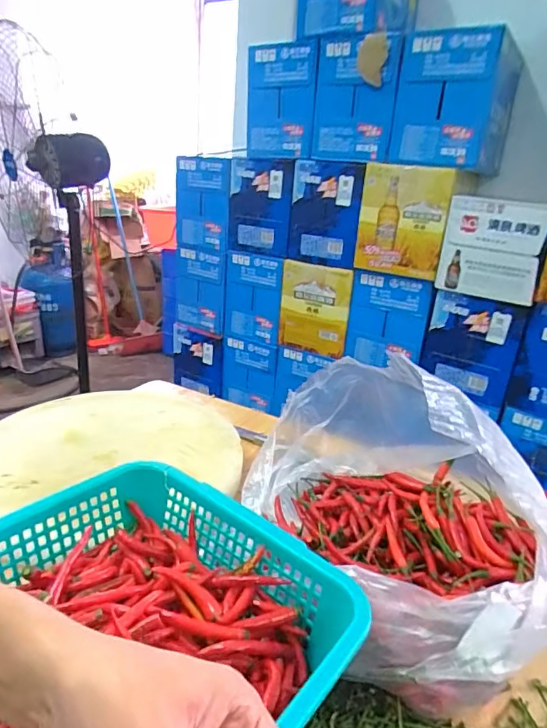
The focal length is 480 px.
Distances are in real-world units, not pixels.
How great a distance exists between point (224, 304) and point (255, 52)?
2.441ft

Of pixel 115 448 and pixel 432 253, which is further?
pixel 432 253

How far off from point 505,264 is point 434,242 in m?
0.177

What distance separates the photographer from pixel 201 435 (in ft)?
2.354

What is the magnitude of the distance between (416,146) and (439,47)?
212mm

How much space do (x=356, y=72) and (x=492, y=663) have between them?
4.186ft

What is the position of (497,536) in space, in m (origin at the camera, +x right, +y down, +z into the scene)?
(0.236, 0.182, 0.511)

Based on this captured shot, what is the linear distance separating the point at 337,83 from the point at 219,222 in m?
0.598

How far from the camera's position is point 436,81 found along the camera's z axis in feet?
3.751

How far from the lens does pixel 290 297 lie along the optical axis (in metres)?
1.507

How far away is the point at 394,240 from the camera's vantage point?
127.2cm

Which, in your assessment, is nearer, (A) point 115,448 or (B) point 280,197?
(A) point 115,448

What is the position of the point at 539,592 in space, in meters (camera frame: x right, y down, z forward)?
(0.228, 0.197, 0.416)

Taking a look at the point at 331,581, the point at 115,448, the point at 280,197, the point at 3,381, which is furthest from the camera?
the point at 3,381

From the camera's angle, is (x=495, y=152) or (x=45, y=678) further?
(x=495, y=152)

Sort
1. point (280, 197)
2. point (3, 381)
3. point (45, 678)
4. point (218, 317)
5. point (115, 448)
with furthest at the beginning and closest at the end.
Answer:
point (3, 381) → point (218, 317) → point (280, 197) → point (115, 448) → point (45, 678)

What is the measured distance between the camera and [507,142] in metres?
1.313

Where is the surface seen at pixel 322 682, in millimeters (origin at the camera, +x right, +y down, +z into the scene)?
(31, 206, 313)

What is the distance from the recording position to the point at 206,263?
165.1 cm

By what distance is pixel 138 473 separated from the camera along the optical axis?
1.681 feet

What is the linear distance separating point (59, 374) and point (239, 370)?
4.604ft

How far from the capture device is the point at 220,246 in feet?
5.357

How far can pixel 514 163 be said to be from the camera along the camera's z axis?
1333 millimetres
